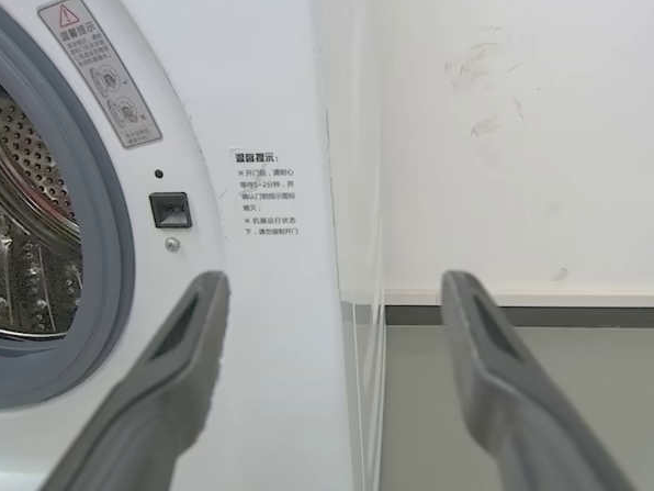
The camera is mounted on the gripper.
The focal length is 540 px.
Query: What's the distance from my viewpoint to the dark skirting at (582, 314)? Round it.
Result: 96 centimetres
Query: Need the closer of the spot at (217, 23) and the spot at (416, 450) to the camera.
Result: the spot at (217, 23)
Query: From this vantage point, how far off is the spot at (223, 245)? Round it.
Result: 32 centimetres
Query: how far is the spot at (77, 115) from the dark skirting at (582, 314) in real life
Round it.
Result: 91 centimetres
